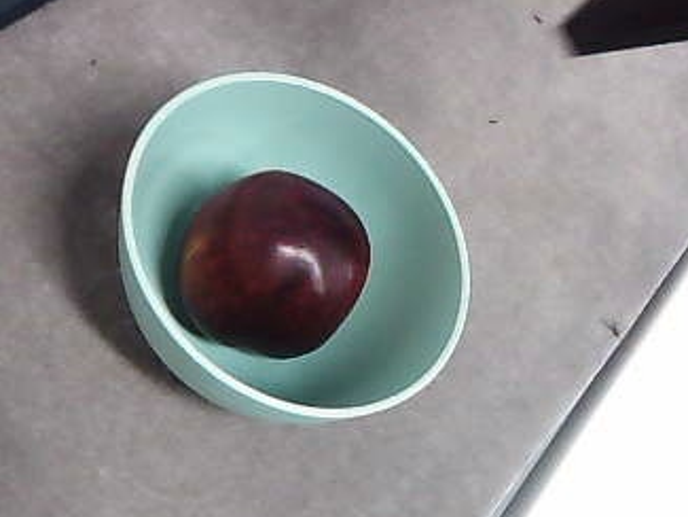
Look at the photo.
is the plum thinner than 30 millimeters across
Return a boolean. Answer: false
